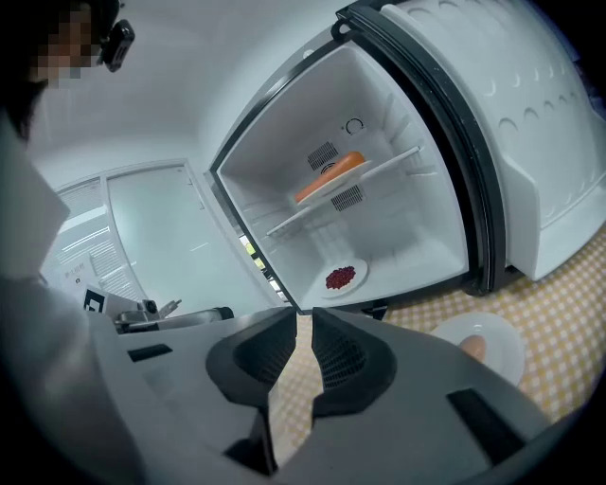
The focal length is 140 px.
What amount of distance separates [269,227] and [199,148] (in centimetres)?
207.3

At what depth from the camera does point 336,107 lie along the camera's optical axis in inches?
10.46

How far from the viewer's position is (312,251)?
0.493 metres

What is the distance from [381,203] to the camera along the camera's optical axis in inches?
14.77

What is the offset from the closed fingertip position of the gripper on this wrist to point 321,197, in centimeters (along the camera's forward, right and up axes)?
(15.7, 3.9, 13.2)

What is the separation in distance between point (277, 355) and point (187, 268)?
58.50 inches

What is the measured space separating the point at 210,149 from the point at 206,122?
0.388m

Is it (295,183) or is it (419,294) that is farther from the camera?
(295,183)

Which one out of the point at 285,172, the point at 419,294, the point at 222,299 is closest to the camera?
the point at 419,294

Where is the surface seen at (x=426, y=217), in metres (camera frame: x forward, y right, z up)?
(0.293, 0.304, 0.054)

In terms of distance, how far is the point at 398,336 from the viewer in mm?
56

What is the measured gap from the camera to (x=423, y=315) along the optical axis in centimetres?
20.4

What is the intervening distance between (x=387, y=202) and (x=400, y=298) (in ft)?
0.851

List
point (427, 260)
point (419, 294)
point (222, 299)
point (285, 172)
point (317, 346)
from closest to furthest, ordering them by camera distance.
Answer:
point (317, 346), point (419, 294), point (427, 260), point (285, 172), point (222, 299)

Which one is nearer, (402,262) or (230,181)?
(402,262)

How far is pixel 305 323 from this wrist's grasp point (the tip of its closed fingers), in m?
0.354

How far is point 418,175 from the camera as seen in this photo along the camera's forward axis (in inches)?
9.02

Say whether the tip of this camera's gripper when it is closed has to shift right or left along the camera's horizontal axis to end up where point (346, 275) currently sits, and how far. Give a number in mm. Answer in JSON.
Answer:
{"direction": "right", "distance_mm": 117}

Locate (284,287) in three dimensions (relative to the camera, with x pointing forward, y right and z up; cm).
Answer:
(35.5, -5.2, -12.4)

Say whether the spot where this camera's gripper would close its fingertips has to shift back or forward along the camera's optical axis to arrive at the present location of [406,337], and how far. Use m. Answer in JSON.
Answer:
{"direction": "back", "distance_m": 0.053}

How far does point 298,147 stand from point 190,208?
1511mm

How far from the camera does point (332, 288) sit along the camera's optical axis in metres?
0.355

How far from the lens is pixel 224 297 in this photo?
1.272m

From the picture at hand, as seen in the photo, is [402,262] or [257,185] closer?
[402,262]

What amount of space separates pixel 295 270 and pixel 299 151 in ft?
1.162

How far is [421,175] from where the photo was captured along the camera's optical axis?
0.211 m

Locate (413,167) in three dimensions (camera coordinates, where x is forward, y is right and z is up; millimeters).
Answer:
(228, 217, 144)
